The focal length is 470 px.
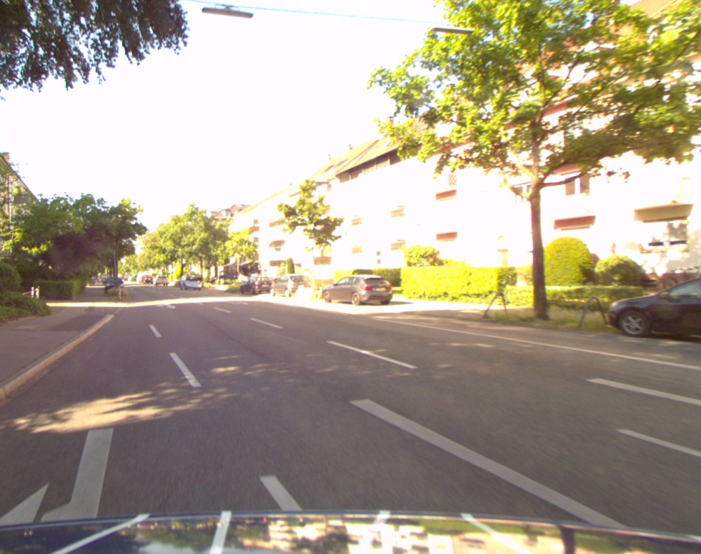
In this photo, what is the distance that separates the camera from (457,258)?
32503 millimetres

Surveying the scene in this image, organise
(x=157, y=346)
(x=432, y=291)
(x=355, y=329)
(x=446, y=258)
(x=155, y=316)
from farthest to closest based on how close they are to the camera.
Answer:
(x=446, y=258) → (x=432, y=291) → (x=155, y=316) → (x=355, y=329) → (x=157, y=346)

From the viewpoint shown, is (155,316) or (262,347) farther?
(155,316)

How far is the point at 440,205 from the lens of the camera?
1463 inches

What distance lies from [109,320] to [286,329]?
24.3 feet

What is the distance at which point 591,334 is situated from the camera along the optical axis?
1367cm

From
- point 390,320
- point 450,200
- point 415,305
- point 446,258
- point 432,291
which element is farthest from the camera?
point 450,200

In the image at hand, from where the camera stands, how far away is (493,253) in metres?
33.0

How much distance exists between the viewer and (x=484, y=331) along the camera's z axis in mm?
14268

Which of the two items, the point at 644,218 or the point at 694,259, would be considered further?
the point at 644,218

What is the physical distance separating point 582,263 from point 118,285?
2935 centimetres

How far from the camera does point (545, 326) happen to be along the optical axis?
14.9 meters

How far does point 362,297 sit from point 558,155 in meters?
9.15

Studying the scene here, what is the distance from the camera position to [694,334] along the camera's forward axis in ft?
38.3

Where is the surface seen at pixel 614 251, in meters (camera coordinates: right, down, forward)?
(11.89, -1.20, 26.59)

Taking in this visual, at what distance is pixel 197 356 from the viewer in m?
9.08

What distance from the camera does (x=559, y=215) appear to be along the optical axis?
28.2m

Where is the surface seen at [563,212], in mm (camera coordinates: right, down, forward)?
(10304, -3310, 28024)

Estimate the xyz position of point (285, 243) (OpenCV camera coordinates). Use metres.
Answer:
(-9.20, -4.45, 62.33)

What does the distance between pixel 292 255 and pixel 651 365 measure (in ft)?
140

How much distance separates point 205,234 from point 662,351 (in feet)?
161

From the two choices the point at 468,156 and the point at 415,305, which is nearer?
the point at 468,156

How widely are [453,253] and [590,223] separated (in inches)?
299
